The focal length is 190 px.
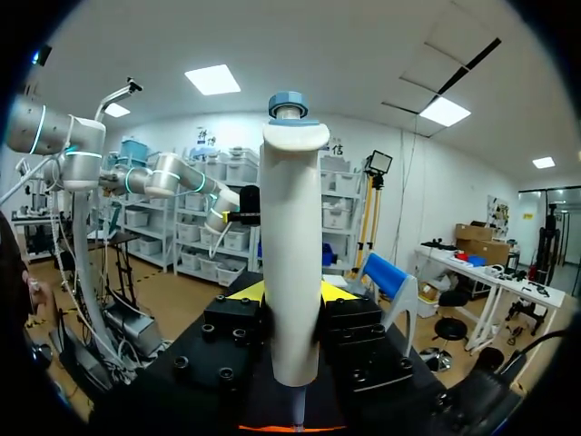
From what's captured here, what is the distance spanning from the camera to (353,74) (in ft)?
5.218

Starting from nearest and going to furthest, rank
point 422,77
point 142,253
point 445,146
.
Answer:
point 422,77
point 142,253
point 445,146

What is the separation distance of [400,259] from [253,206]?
285.8 cm

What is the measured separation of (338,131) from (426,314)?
2808 mm

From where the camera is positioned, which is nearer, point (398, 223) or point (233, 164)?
point (233, 164)

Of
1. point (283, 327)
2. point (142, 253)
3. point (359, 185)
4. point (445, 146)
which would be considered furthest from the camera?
point (445, 146)

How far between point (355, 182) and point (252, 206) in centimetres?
180.6

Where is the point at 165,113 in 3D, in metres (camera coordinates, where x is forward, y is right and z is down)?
(2.583, -2.370, -1.826)

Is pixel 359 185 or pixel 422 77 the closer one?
pixel 422 77

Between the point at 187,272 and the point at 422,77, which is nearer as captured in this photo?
the point at 422,77

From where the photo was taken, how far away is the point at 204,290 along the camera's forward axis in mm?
2063

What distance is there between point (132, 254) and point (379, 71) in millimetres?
4512

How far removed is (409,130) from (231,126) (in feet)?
9.650

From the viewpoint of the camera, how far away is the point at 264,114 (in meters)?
2.709

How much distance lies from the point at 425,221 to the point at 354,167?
1.491 meters

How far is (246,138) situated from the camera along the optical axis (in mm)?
2728

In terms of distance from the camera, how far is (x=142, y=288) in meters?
1.636

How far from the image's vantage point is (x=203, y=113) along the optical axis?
276.5cm

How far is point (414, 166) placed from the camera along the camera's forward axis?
2.606 m

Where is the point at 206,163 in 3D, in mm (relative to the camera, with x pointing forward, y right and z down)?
(2229, -1132, -623)

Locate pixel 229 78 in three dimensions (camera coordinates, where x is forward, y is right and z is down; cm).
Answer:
(180.4, -78.9, -161.5)

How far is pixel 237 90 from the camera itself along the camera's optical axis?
2.106 m

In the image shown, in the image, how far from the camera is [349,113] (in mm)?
2506
